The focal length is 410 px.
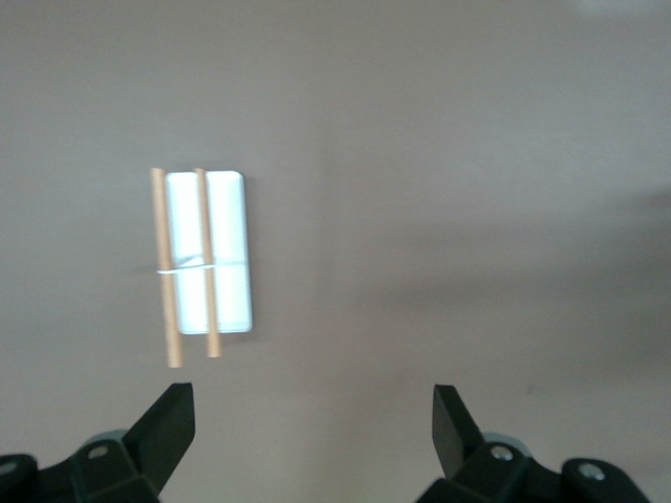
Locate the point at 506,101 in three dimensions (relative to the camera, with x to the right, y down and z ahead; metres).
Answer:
(0.250, -0.230, 0.599)

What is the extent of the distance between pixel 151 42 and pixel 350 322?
1.622 ft

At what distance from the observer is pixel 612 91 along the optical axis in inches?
23.85

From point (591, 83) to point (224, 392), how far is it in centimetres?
73.1

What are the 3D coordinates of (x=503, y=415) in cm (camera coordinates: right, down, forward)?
(27.1, 26.2, 66.3)

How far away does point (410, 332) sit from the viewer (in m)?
0.636

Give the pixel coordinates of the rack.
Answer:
(215, 253)

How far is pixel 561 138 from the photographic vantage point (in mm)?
611

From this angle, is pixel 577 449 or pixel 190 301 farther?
pixel 577 449

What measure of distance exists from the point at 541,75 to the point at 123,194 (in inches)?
25.18

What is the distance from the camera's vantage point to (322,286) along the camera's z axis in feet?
2.034

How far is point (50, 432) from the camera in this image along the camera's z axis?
626 mm

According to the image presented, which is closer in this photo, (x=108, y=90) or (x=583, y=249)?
(x=108, y=90)

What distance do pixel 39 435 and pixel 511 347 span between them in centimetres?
75.3

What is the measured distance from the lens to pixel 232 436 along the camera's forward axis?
64.3 centimetres

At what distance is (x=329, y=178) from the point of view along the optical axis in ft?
1.970

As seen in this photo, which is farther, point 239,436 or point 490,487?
point 239,436

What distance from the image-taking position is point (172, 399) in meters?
0.136
